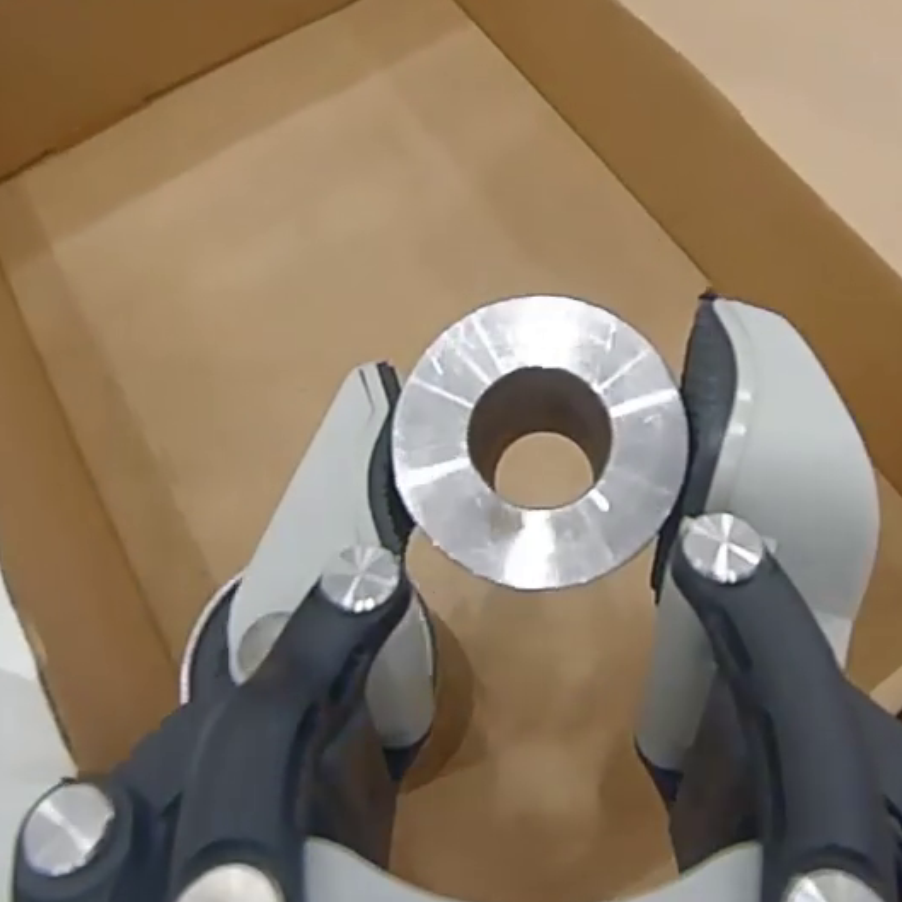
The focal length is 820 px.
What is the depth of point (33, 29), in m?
0.27
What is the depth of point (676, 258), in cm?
27.8
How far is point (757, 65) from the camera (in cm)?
24.0
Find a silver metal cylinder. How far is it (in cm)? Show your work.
Pixel: (517, 367)
Edge pixels: (393, 443), (686, 443)
Span in pixels = 686 - 393 = 293 px
Real span ≈ 3.8 cm
Depth = focal length × real span / span in pixels = 820 × 3.8 / 293 = 10.6 cm
